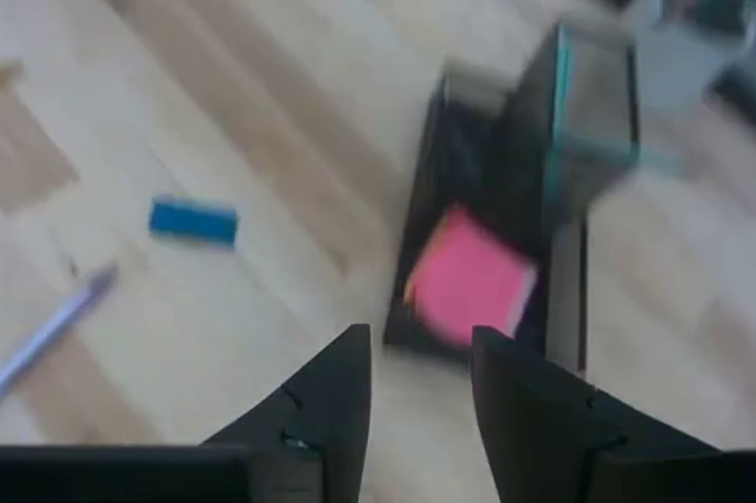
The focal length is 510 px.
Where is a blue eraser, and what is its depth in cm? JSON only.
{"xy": [187, 220], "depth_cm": 30.7}
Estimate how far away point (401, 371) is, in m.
0.303
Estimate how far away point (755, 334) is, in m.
0.373
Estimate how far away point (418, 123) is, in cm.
38.0
